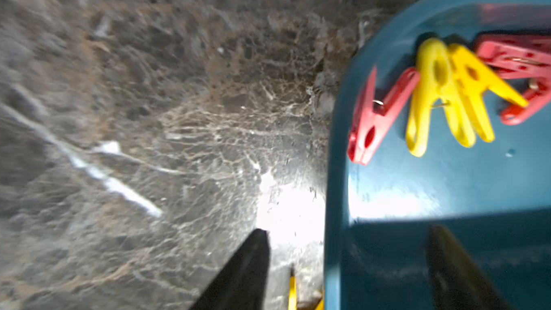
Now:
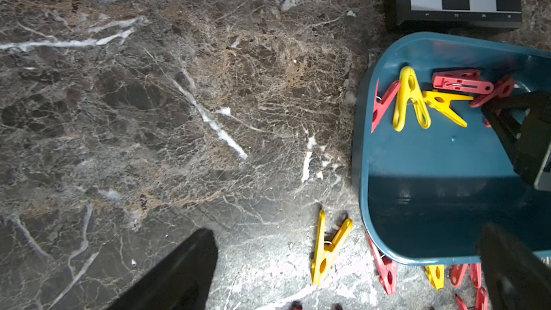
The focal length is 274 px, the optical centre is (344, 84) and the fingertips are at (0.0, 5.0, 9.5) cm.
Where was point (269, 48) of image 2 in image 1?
[168, 31]
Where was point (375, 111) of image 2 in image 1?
[371, 129]
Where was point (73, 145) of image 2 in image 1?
out of view
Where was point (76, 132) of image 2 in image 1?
out of view
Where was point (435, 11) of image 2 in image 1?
out of view
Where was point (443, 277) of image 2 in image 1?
out of view
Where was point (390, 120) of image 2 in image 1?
[401, 137]
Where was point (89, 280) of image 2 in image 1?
out of view
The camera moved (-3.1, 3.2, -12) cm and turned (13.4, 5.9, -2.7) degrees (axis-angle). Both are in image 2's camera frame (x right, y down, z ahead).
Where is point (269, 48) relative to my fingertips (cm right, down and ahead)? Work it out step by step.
In image 1: (168, 31)
Lens distortion: small
Without the rotation = (168, 31) rotated by (-13.4, -5.9, 2.7) degrees = (131, 85)
Shift in x = 131 - 269 = -138 px
Pixels from centre = 131 - 344 = -213 px
Depth = (focal length * move right - pixels from centre * move ahead) / shift = (274 * (-3.1) - (-213) * (-12)) / (-138) = (-849.4 - 2556) / (-138) = -3405.4 / (-138) = 24.7 cm
Right of the camera ≈ -6.8 cm
Down from the camera ≈ -3.0 cm
From the fingertips = (right, down, depth) - fingertips = (-6.8, -3.0, 24.7) - (0.0, 5.0, 9.5) = (-6.8, -8.0, 15.2) cm
Between the fingers? no
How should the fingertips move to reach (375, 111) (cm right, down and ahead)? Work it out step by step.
In image 1: (371, 129)
Lens distortion: small
Without the rotation = (371, 129) rotated by (-13.4, -5.9, 2.7) degrees = (340, 199)
Shift in y = 199 - 111 = 88 px
Pixels from centre = 199 - 84 = 115 px
Depth = (focal length * move down - pixels from centre * move ahead) / shift = (274 * 3.2 - 115 * (-12)) / 88 = (876.8 - (-1380)) / 88 = 2256.8 / 88 = 25.6 cm
Right of the camera = (x - centre x) * depth / focal length = (375 - 344) * 25.6 / 274 = 2.9 cm
Down from the camera = (y - centre y) * depth / focal length = (111 - 84) * 25.6 / 274 = 2.5 cm
From the fingertips = (right, down, depth) - fingertips = (2.9, 2.5, 25.6) - (0.0, 5.0, 9.5) = (2.9, -2.5, 16.1) cm
Between the fingers? no
